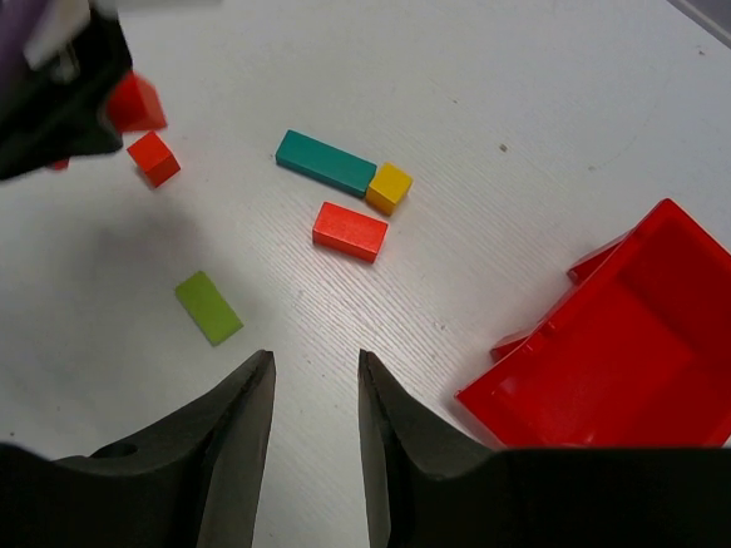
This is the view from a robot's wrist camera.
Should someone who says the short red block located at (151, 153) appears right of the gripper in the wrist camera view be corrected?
Yes

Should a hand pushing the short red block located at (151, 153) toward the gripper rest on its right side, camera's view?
No

